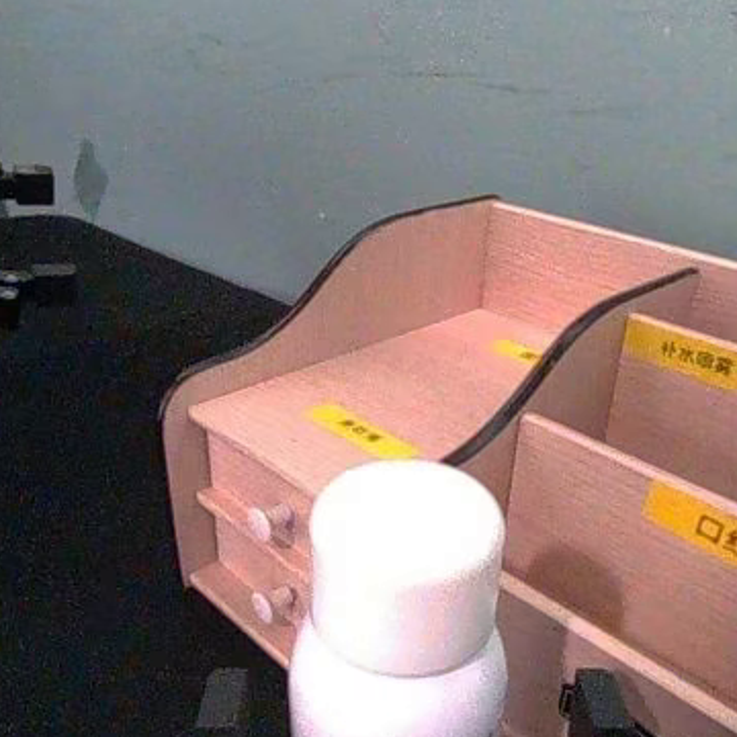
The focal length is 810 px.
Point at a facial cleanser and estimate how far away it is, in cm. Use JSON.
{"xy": [398, 707], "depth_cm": 14.2}
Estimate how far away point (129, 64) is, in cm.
68.3
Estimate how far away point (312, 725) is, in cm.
15.1
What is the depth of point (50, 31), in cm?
75.2
